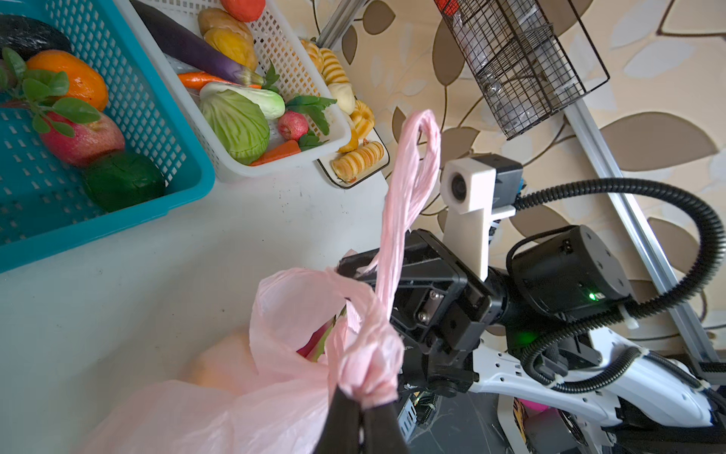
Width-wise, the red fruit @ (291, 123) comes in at 5.3 centimetres.
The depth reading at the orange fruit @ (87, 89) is 27.9 centimetres.
